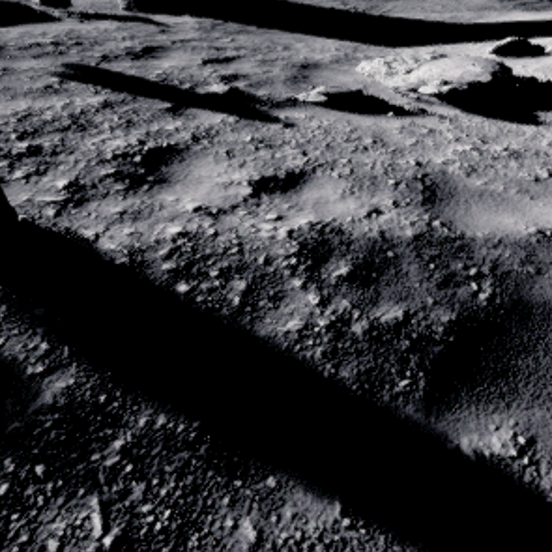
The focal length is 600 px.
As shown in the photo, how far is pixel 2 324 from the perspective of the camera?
2897 mm

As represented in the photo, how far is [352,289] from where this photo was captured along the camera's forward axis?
11.4 feet

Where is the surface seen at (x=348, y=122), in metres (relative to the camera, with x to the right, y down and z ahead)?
(0.70, -1.51, 6.03)

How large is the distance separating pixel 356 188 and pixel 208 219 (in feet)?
4.20

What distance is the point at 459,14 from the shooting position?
523 inches

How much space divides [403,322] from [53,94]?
4.49 metres

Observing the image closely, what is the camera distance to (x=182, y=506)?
2331mm

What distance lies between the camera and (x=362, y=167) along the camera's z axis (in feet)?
16.2

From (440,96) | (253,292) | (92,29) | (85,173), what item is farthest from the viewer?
(92,29)

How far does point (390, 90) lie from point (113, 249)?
16.3ft

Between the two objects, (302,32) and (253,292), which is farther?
(302,32)

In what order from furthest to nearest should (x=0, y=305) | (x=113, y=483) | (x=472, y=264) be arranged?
(x=472, y=264) → (x=0, y=305) → (x=113, y=483)

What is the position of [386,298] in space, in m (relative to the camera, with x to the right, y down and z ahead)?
(0.61, 0.13, 3.44)

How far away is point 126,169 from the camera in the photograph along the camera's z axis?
4.46m

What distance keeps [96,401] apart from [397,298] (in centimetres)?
176

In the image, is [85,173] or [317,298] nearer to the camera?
[317,298]

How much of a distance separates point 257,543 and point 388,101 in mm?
5630

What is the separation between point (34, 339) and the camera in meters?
2.85

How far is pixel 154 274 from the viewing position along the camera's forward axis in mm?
3332

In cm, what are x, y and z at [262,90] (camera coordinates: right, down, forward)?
(-17, -210, 686)

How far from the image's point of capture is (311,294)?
11.1 feet

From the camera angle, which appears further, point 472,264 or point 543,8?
point 543,8

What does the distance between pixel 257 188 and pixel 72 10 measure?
9.64 metres
